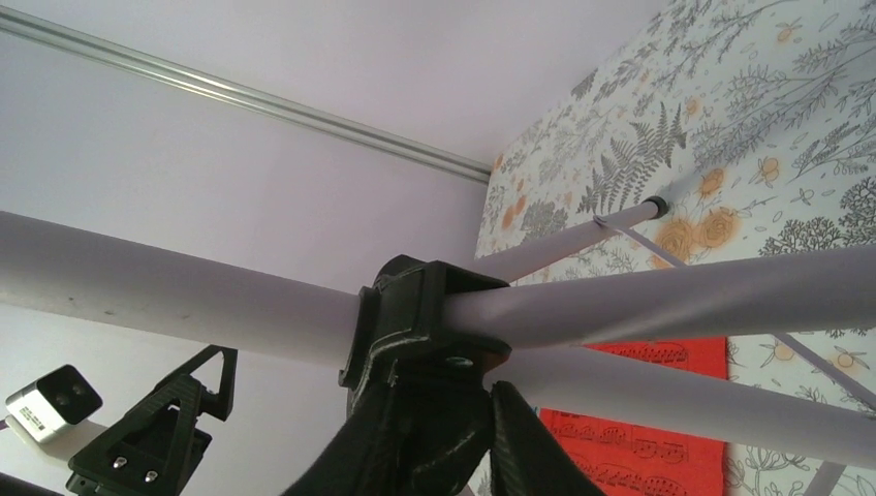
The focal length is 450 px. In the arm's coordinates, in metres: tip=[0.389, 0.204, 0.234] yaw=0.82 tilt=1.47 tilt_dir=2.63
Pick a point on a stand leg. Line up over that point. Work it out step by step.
Stand leg: pixel (789, 293)
Going straight down, the gripper lands at: (448, 409)
Error right in the picture ≈ 0.054 m
Error up in the picture ≈ 0.001 m
Picture right, in the arm's axes = (cos(yaw), sin(yaw)) = (cos(0.82), sin(0.82)) = (0.682, 0.731)
Picture up, in the arm's axes = (-sin(yaw), cos(yaw)) = (-0.731, 0.682)
Move = error right × picture right + error up × picture up = 0.054 × (0.682, 0.731) + 0.001 × (-0.731, 0.682) = (0.036, 0.040) m
Target = tip + move = (0.389, 0.204) + (0.036, 0.040) = (0.425, 0.244) m
Length of the move = √(0.036² + 0.040²) = 0.054 m
Lined up before the move (within 0.02 m)? 0.054 ≥ 0.02, so no
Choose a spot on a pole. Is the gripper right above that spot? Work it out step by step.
Pole: pixel (81, 274)
Going straight down, the gripper lands at: (448, 409)
Error right in the picture ≈ -0.001 m
Error up in the picture ≈ 0.011 m
Picture right, in the arm's axes = (cos(yaw), sin(yaw)) = (cos(0.82), sin(0.82)) = (0.682, 0.731)
Picture up, in the arm's axes = (-sin(yaw), cos(yaw)) = (-0.731, 0.682)
Move = error right × picture right + error up × picture up = -0.001 × (0.682, 0.731) + 0.011 × (-0.731, 0.682) = (-0.009, 0.007) m
Target = tip + move = (0.389, 0.204) + (-0.009, 0.007) = (0.380, 0.211) m
Length of the move = √((-0.009)² + 0.007²) = 0.011 m
Lined up (within 0.02 m)? 0.011 < 0.02, so yes
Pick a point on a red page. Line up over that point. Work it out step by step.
Red page: pixel (639, 460)
Going straight down, the gripper lands at: (448, 409)
Error right in the picture ≈ -0.171 m (measured parallel to the ground, though from here the point appears right of the landing spot)
Error up in the picture ≈ 0.101 m (measured parallel to the ground, though from here the point appears below the landing spot)
Picture right, in the arm's axes = (cos(yaw), sin(yaw)) = (cos(0.82), sin(0.82)) = (0.682, 0.731)
Picture up, in the arm's axes = (-sin(yaw), cos(yaw)) = (-0.731, 0.682)
Move = error right × picture right + error up × picture up = -0.171 × (0.682, 0.731) + 0.101 × (-0.731, 0.682) = (-0.190, -0.056) m
Target = tip + move = (0.389, 0.204) + (-0.190, -0.056) = (0.199, 0.148) m
Length of the move = √((-0.190)² + (-0.056)²) = 0.198 m
Lined up before the move (within 0.02 m)? 0.198 ≥ 0.02, so no
